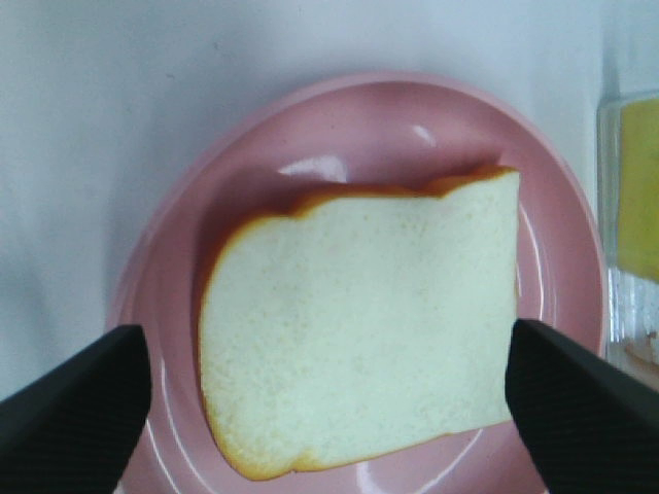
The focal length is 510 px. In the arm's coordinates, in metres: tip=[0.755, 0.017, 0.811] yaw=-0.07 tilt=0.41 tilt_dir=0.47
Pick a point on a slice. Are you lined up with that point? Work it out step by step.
Slice: at (360, 329)
Where the gripper would land: (269, 294)
Error right in the picture ≈ 0.034 m
Error up in the picture ≈ -0.017 m
Picture right, in the arm's axes = (cos(yaw), sin(yaw)) = (cos(-0.07), sin(-0.07)) = (0.998, -0.070)
Picture up, in the arm's axes = (-sin(yaw), cos(yaw)) = (0.070, 0.998)
Move = error right · picture right + error up · picture up = 0.034 · (0.998, -0.070) + (-0.017) · (0.070, 0.998) = (0.033, -0.019) m
Goal = tip + move = (0.755, 0.017) + (0.033, -0.019) = (0.788, -0.002) m
Distance to move = √(0.033² + (-0.019)²) = 0.038 m
Lined up (within 0.02 m)? 0.038 ≥ 0.02, so no
